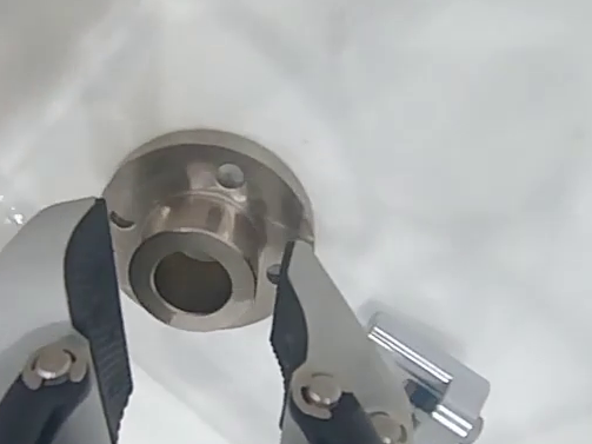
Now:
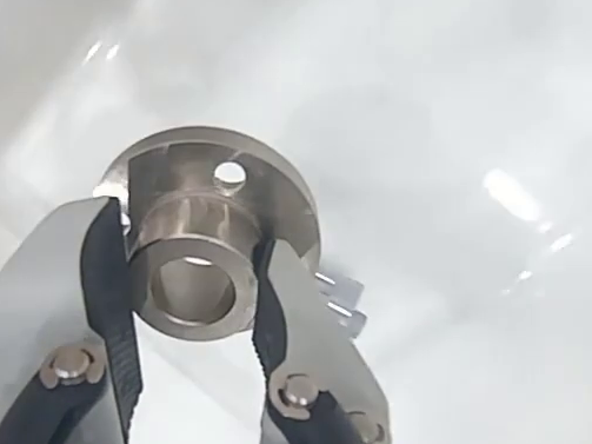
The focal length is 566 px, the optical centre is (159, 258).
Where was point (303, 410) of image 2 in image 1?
on the gripper
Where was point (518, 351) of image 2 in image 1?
out of view
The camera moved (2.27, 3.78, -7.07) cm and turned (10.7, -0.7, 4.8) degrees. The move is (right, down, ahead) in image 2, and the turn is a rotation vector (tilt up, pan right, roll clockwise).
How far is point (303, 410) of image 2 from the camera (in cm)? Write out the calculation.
In image 1: it moves with the camera, so can't triangulate
Depth by eye ≈ 8.8 cm
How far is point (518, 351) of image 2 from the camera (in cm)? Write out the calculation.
In image 1: out of view, so can't triangulate
Depth by eye ≈ 22.8 cm
